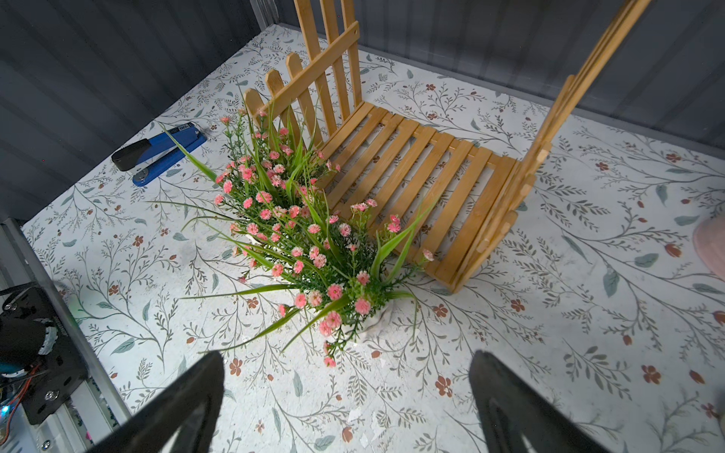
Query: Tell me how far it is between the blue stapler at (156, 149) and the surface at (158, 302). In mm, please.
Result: 270
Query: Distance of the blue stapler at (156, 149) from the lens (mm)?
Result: 473
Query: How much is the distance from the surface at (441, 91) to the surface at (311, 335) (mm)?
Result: 470
